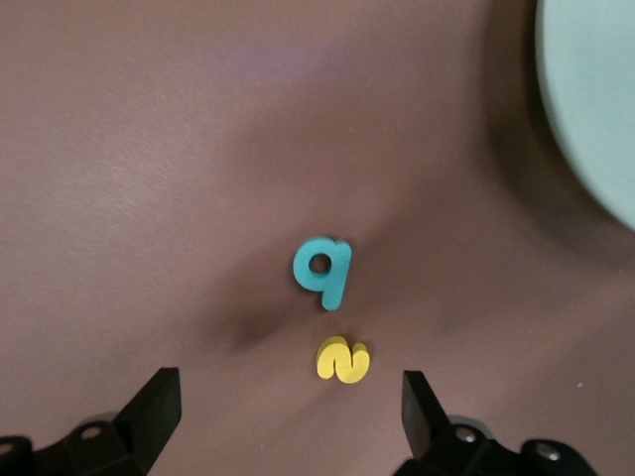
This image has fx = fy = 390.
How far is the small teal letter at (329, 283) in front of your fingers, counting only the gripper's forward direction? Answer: 1.4 cm.
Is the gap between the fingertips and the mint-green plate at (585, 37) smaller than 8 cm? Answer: No.
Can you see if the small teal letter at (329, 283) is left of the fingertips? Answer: No.
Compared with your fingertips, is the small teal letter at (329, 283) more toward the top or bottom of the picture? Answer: Top.
